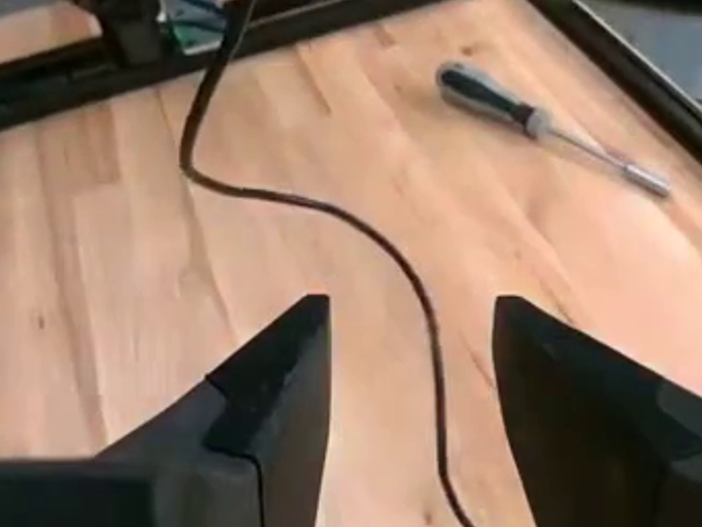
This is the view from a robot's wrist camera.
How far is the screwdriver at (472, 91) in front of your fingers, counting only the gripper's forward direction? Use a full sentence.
Ignoring sideways offset, the screwdriver is ahead of the fingertips along the gripper's pointing direction by 433mm.
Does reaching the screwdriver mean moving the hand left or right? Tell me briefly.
The screwdriver is positioned to the gripper's right.
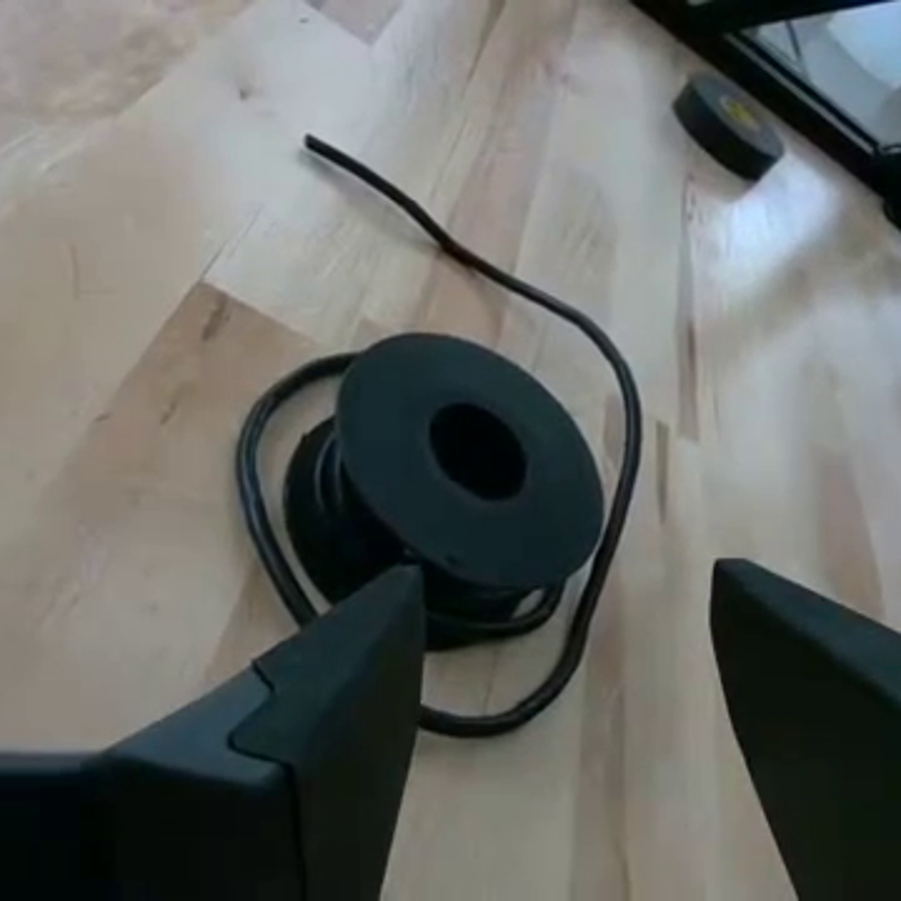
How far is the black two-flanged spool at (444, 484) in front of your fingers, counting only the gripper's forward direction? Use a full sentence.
Ignoring sideways offset, the black two-flanged spool at (444, 484) is ahead of the fingertips along the gripper's pointing direction by 62mm.
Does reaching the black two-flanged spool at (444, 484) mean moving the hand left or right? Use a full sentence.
The black two-flanged spool at (444, 484) is positioned to the gripper's left.
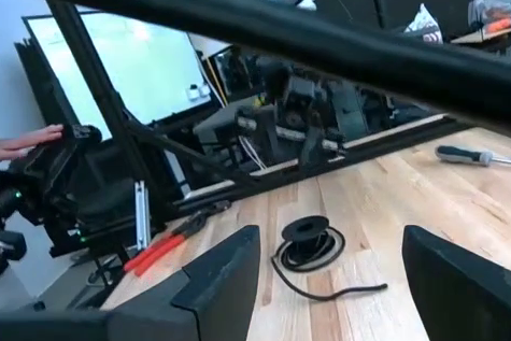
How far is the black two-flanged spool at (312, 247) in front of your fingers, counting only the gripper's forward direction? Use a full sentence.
Ignoring sideways offset, the black two-flanged spool at (312, 247) is ahead of the fingertips along the gripper's pointing direction by 298mm.
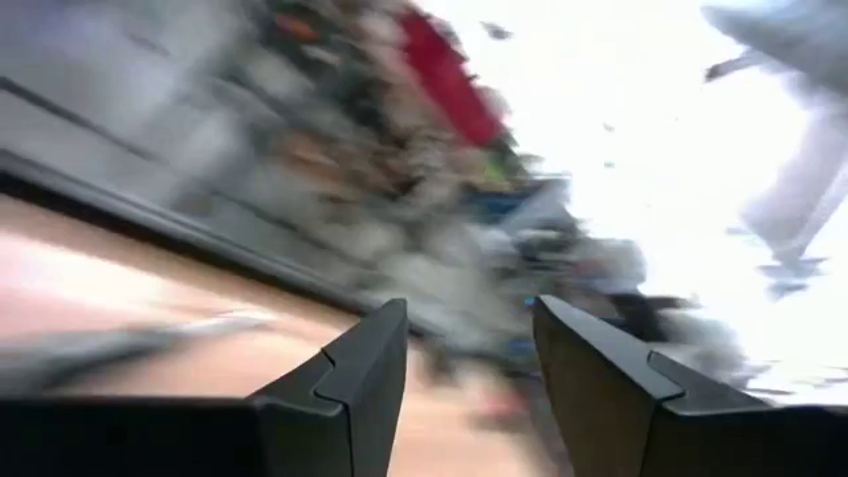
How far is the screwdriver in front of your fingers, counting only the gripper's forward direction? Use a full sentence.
Ignoring sideways offset, the screwdriver is ahead of the fingertips along the gripper's pointing direction by 82mm.
